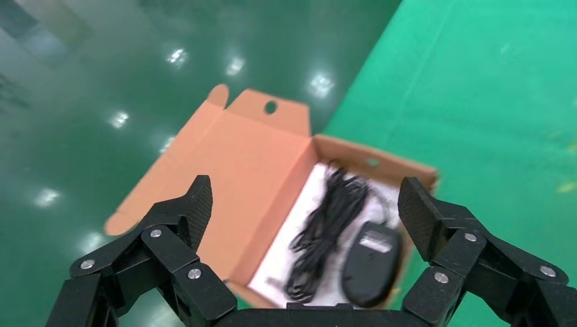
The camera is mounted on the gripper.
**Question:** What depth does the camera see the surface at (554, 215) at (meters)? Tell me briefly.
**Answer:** Around 0.322m.

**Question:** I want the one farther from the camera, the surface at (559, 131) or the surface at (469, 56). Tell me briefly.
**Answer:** The surface at (469, 56), I'd say.

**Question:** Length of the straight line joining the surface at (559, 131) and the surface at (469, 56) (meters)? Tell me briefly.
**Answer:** roughly 0.166m

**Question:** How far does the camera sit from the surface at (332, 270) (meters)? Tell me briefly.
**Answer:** I'd say 0.369m.

